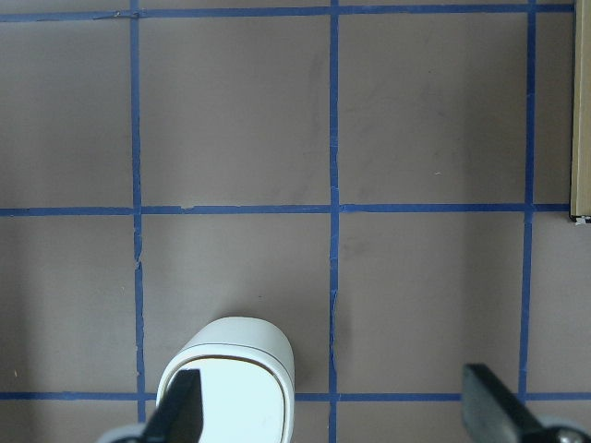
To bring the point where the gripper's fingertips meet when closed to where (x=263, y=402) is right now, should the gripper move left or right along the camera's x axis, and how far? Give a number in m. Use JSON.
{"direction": "left", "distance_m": 0.046}

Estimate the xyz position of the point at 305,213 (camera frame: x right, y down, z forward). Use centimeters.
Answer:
(0.5, -0.6, 52.6)

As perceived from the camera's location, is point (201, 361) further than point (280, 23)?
No

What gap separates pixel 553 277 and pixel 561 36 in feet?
0.955

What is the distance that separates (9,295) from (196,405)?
52.5cm

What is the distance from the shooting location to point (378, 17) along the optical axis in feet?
1.666

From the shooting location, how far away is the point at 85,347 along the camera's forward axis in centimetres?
54.2

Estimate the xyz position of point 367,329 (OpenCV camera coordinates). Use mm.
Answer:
(83, 139, 535)

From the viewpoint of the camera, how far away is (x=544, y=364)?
0.534m

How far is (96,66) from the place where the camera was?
0.515m

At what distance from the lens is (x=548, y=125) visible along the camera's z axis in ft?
1.683

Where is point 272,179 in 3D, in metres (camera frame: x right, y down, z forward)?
(-0.035, -0.048, 0.523)

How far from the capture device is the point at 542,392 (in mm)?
537

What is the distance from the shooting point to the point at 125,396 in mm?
546

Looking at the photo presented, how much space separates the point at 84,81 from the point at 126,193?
143mm

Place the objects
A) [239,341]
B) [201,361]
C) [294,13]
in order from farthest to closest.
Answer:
[294,13] > [239,341] > [201,361]

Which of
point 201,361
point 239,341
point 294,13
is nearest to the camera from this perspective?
point 201,361

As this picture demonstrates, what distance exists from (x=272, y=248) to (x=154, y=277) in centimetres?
15.3

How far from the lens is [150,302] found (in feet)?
1.762

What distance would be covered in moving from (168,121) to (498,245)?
43.1 cm

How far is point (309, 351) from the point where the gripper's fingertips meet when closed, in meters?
0.394

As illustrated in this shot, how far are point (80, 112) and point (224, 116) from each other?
17.6 centimetres

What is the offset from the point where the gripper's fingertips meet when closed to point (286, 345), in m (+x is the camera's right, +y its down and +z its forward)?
(-0.028, 0.089, 0.342)

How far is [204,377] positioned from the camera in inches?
15.71

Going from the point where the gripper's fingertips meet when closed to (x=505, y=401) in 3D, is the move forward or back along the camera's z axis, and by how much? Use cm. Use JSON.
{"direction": "back", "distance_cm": 4.1}

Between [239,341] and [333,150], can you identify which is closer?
[239,341]

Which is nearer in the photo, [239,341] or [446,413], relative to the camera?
[239,341]
